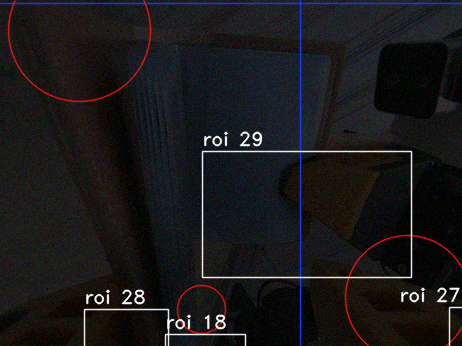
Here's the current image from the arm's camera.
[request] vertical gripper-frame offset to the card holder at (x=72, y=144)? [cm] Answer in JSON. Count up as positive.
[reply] {"up_cm": 5.6}
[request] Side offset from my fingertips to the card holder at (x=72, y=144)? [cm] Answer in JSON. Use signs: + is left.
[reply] {"left_cm": 2.5}
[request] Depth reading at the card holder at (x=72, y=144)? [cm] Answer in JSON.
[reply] {"value_cm": 4.5}
